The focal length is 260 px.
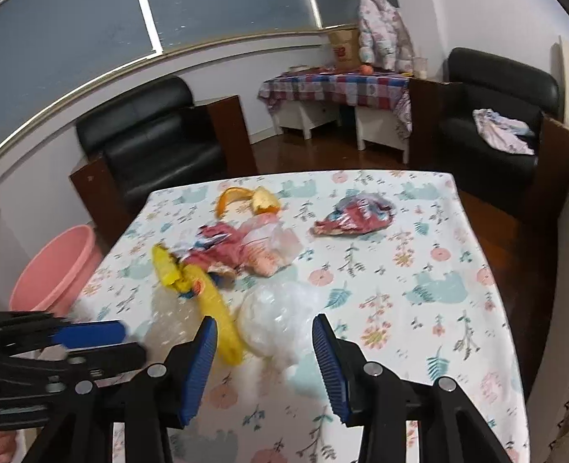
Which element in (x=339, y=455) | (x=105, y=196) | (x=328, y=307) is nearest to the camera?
(x=339, y=455)

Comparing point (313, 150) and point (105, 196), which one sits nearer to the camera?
point (105, 196)

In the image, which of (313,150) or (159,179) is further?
(313,150)

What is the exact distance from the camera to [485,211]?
0.970 metres

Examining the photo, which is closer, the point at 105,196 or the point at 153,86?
the point at 105,196

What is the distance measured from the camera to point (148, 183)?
1045 millimetres

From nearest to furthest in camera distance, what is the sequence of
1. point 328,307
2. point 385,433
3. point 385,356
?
point 385,433
point 385,356
point 328,307

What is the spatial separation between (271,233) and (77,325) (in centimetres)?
18.4

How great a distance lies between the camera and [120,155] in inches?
48.98

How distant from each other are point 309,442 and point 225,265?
6.34 inches

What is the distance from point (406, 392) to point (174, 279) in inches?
8.68

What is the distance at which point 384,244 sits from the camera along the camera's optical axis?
25.7 centimetres

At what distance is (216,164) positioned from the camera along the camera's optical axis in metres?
1.221

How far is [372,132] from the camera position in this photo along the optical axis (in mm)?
1517

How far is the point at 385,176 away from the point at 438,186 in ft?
0.262

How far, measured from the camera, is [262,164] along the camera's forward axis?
1748 millimetres

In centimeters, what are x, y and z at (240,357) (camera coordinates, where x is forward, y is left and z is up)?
(17.8, 3.3, -9.6)

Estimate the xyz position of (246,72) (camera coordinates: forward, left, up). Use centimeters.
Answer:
(181.1, 28.4, 132.1)

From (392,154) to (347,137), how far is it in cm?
47.0

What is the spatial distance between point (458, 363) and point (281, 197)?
29.6 cm

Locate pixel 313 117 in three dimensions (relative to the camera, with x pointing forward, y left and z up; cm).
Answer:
(195.5, -24.5, 93.6)

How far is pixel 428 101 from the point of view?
1.011 meters

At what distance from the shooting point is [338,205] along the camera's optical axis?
287 millimetres
